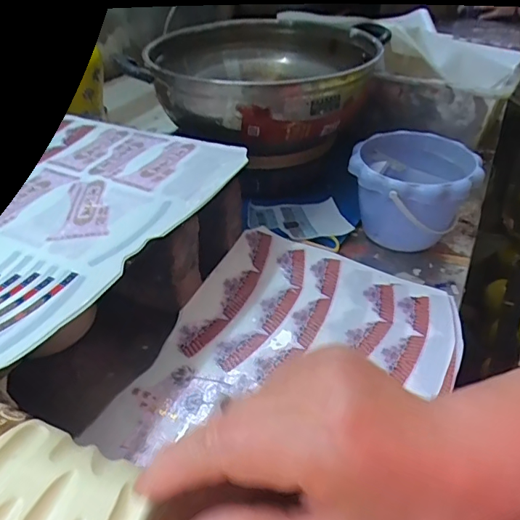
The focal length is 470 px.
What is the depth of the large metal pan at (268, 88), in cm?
69.3
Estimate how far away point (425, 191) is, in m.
0.556
